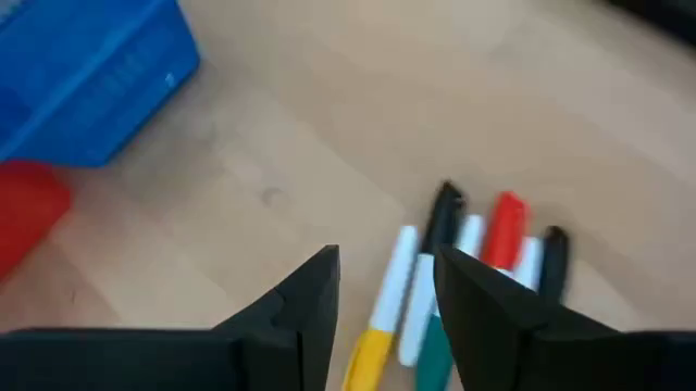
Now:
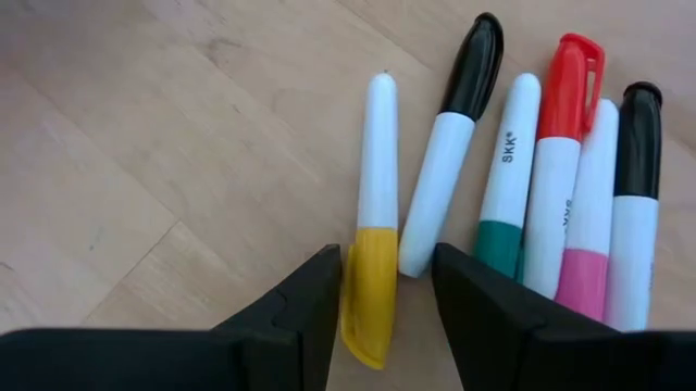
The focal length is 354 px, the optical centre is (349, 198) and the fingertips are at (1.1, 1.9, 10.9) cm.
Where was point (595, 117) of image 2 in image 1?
[522, 251]
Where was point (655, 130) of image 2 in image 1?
[562, 261]
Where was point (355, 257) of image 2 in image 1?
[360, 348]
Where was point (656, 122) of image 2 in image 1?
[563, 255]
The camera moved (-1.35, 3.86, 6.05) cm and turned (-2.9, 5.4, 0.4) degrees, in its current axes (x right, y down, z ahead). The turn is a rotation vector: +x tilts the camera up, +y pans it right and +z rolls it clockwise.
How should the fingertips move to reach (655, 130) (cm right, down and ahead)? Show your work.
Match in image 1: (562, 261)
Lens distortion: small
With the camera's turn undone = (562, 261) rotated by (2.9, -5.4, -0.4) degrees = (518, 239)
Parallax in x = 518 - 655 = -137 px
Pixels from centre = 518 - 349 = 169 px
Depth = (focal length · move right - pixels from centre · move ahead) / parallax = (354 · (-1.35) - 169 · 6.05) / (-137) = (-477.9 - 1022.45) / (-137) = -1500.35 / (-137) = 11.0 cm
Right of the camera = (x - centre x) · depth / focal length = (655 - 349) · 11.0 / 354 = 9.5 cm
Down from the camera = (y - centre y) · depth / focal length = (130 - 198) · 11.0 / 354 = -2.1 cm
From the fingertips = (right, down, depth) - fingertips = (9.5, -2.1, 11.0) - (1.1, 1.9, 10.9) = (8.4, -4.0, 0.1) cm
If I closed now, would that point be between the fingertips? no
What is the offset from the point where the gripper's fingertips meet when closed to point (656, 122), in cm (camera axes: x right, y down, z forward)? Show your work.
Match in image 1: (563, 255)
Lens distortion: small
With the camera's turn undone = (563, 255) rotated by (2.9, -5.4, -0.4) degrees = (519, 233)
Parallax in x = 519 - 656 = -137 px
Pixels from centre = 519 - 349 = 170 px
Depth = (focal length · move right - pixels from centre · move ahead) / parallax = (354 · (-1.35) - 170 · 6.05) / (-137) = (-477.9 - 1028.5) / (-137) = -1506.4 / (-137) = 11.0 cm
Right of the camera = (x - centre x) · depth / focal length = (656 - 349) · 11.0 / 354 = 9.5 cm
Down from the camera = (y - centre y) · depth / focal length = (122 - 198) · 11.0 / 354 = -2.4 cm
From the fingertips = (right, down, depth) - fingertips = (9.5, -2.4, 11.0) - (1.1, 1.9, 10.9) = (8.4, -4.3, 0.1) cm
If I closed now, would that point be between the fingertips? no
